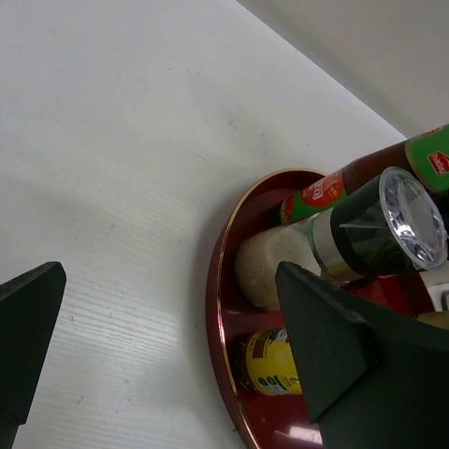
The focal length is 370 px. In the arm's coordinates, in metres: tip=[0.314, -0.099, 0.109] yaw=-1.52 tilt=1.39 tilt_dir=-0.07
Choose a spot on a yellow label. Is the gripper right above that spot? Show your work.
Yellow label: pixel (268, 357)
Spot straight below the gripper: (87, 318)
Offset right in the image ≈ 0.108 m
Offset up in the image ≈ -0.020 m
Image right, in the arm's axes = (cos(yaw), sin(yaw)) = (cos(-1.52), sin(-1.52)) = (0.051, -0.999)
Image up, in the arm's axes = (-sin(yaw), cos(yaw)) = (0.999, 0.051)
Move = offset right × image right + offset up × image up = 0.108 × (0.051, -0.999) + (-0.020) × (0.999, 0.051) = (-0.014, -0.109) m
Goal = tip + move = (0.314, -0.099) + (-0.014, -0.109) = (0.300, -0.208) m
Distance to move = √((-0.014)² + (-0.109)²) = 0.110 m
Lined up (within 0.02 m)? 0.110 ≥ 0.02, so no
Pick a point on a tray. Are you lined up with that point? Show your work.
Tray: pixel (268, 423)
Spot straight below the gripper: (87, 318)
Offset right in the image ≈ 0.140 m
Offset up in the image ≈ -0.058 m
Image right, in the arm's axes = (cos(yaw), sin(yaw)) = (cos(-1.52), sin(-1.52)) = (0.051, -0.999)
Image up, in the arm's axes = (-sin(yaw), cos(yaw)) = (0.999, 0.051)
Move = offset right × image right + offset up × image up = 0.140 × (0.051, -0.999) + (-0.058) × (0.999, 0.051) = (-0.051, -0.143) m
Goal = tip + move = (0.314, -0.099) + (-0.051, -0.143) = (0.263, -0.242) m
Distance to move = √((-0.051)² + (-0.143)²) = 0.152 m
Lined up (within 0.02 m)? 0.152 ≥ 0.02, so no
